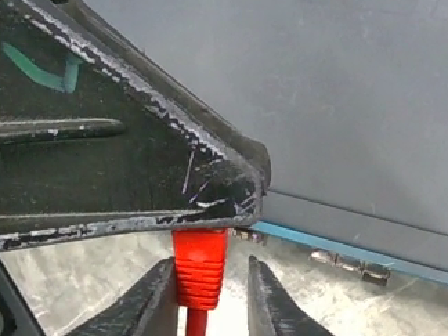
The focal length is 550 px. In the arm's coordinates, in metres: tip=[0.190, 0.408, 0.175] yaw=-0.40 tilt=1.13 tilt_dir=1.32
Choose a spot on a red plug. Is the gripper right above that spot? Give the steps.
Red plug: at (199, 249)
Where the gripper would land: (210, 273)
Gap right in the picture ≈ 0.003 m
Gap up in the picture ≈ 0.005 m
Picture right, in the arm's axes = (cos(yaw), sin(yaw)) = (cos(-0.40), sin(-0.40)) = (0.921, -0.389)
Picture up, in the arm's axes = (-sin(yaw), cos(yaw)) = (0.389, 0.921)
Move = gap right · picture right + gap up · picture up = 0.003 · (0.921, -0.389) + 0.005 · (0.389, 0.921) = (0.005, 0.003) m
New position = tip + move = (0.190, 0.408) + (0.005, 0.003) = (0.195, 0.411) m
Length of the move = √(0.005² + 0.003²) = 0.006 m
Lined up (within 0.02 m)? 0.006 < 0.02, so yes
